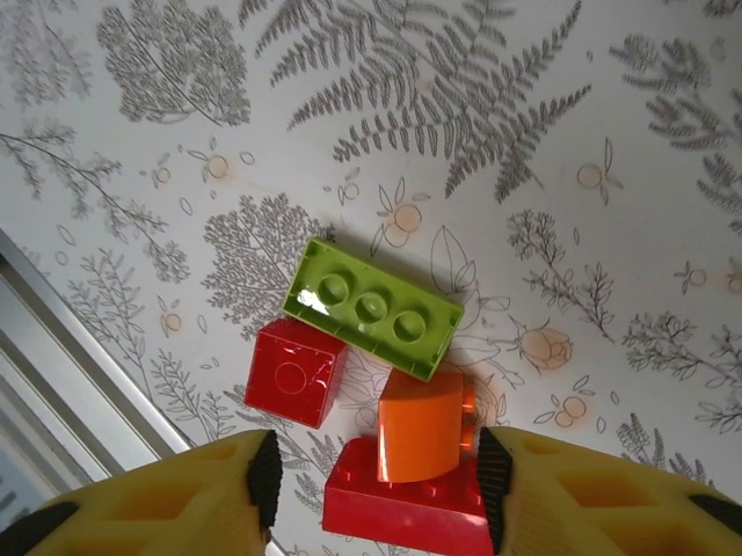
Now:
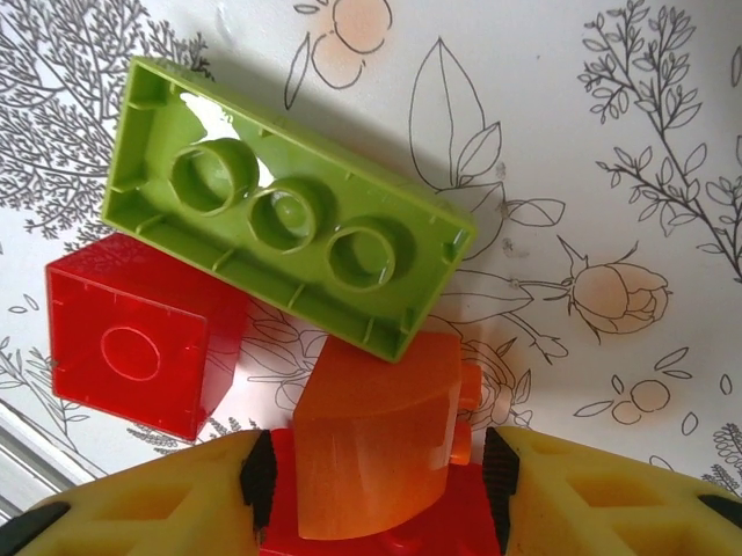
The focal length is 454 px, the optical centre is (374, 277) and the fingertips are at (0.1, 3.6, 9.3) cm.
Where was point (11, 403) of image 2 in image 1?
[183, 430]
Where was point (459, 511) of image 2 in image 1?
[468, 476]
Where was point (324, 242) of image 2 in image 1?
[390, 319]
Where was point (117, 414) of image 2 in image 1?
[276, 413]
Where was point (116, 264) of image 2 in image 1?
[288, 330]
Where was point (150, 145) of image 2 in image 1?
[306, 274]
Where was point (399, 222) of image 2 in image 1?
[427, 308]
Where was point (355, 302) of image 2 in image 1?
[406, 349]
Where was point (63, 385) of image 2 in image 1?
[250, 397]
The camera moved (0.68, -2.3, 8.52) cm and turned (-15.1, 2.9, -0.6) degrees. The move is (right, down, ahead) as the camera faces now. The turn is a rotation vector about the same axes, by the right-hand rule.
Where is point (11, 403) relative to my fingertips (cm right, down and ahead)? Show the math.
Same point in image 1: (183, 430)
Lens distortion: small
Without the rotation = (183, 430) rotated by (15.1, -2.9, 0.6) degrees = (165, 305)
Parallax in x = 165 - 11 = 154 px
Pixels from centre = 165 - 374 = -209 px
Depth = (focal length · move right - pixels from centre · move ahead) / parallax = (454 · 0.68 - (-209) · 8.52) / 154 = (308.72 - (-1780.68)) / 154 = 2089.4 / 154 = 13.6 cm
Right of the camera = (x - centre x) · depth / focal length = (11 - 374) · 13.6 / 454 = -10.9 cm
Down from the camera = (y - centre y) · depth / focal length = (403 - 277) · 13.6 / 454 = 3.8 cm
From the fingertips = (right, down, depth) - fingertips = (-10.9, 3.8, 13.6) - (0.1, 3.6, 9.3) = (-11.0, 0.2, 4.3) cm
Would the fingertips close on that exact spot? no
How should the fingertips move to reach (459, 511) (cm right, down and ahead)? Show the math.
Same point in image 1: (468, 476)
Lens distortion: small
Without the rotation = (468, 476) rotated by (15.1, -2.9, 0.6) degrees = (437, 345)
Parallax in y = 345 - 511 = -166 px
Pixels from centre = 345 - 277 = 68 px
Depth = (focal length · move down - pixels from centre · move ahead) / parallax = (454 · (-2.3) - 68 · 8.52) / (-166) = (-1044.2 - 579.36) / (-166) = -1623.56 / (-166) = 9.8 cm
Right of the camera = (x - centre x) · depth / focal length = (459 - 374) · 9.8 / 454 = 1.8 cm
Down from the camera = (y - centre y) · depth / focal length = (511 - 277) · 9.8 / 454 = 5.1 cm
From the fingertips = (right, down, depth) - fingertips = (1.8, 5.1, 9.8) - (0.1, 3.6, 9.3) = (1.7, 1.5, 0.5) cm
Would the fingertips close on that exact spot? maybe
